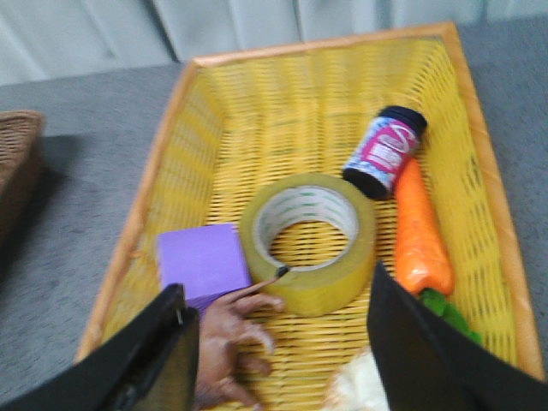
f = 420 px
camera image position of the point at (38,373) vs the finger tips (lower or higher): lower
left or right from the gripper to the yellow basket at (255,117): left
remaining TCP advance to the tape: 168 mm
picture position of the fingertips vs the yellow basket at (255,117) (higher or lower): lower
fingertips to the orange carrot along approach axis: 174 mm
